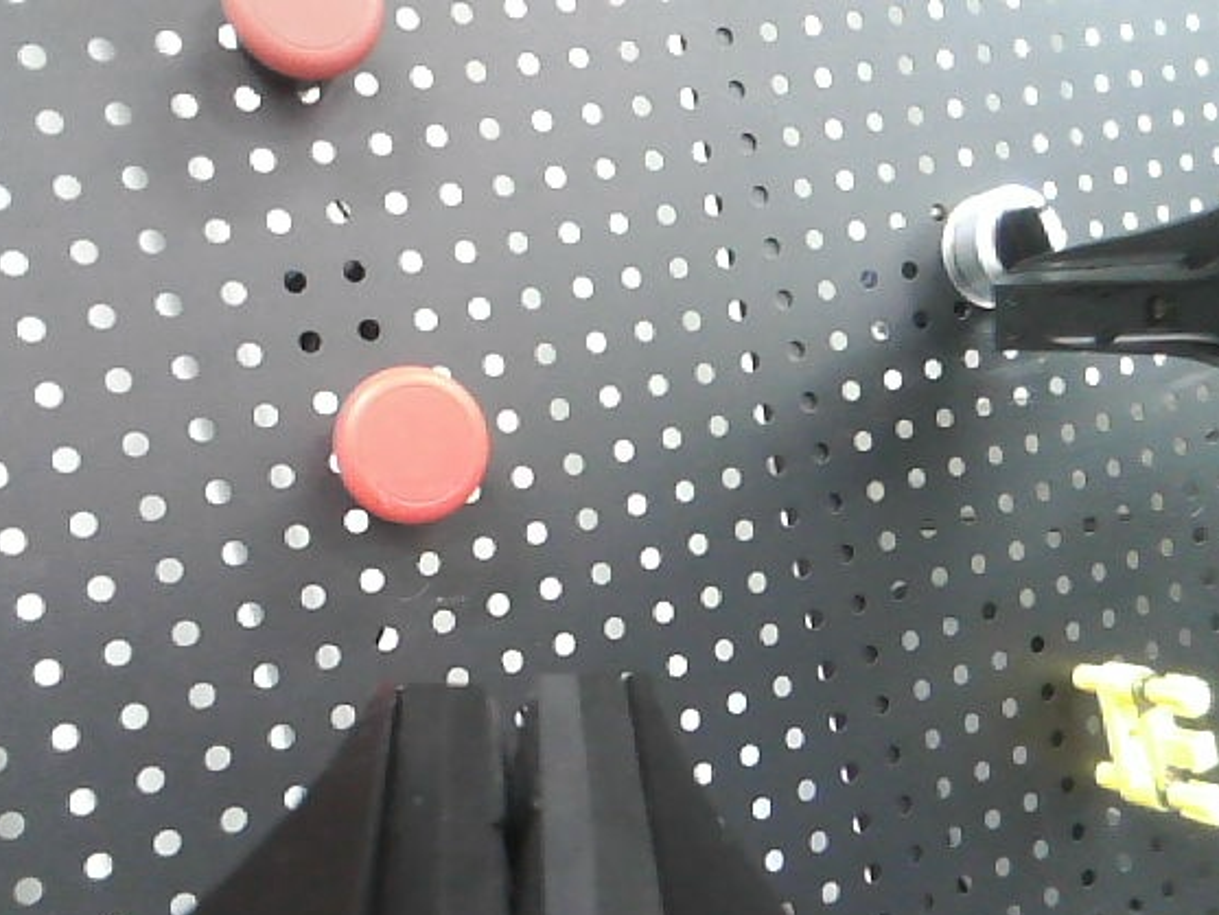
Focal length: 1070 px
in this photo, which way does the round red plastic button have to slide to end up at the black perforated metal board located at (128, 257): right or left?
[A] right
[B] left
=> [B]
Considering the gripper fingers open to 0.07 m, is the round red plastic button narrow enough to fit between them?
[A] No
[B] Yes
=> [B]
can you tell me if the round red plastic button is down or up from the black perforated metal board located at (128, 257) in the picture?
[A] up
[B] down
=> [B]
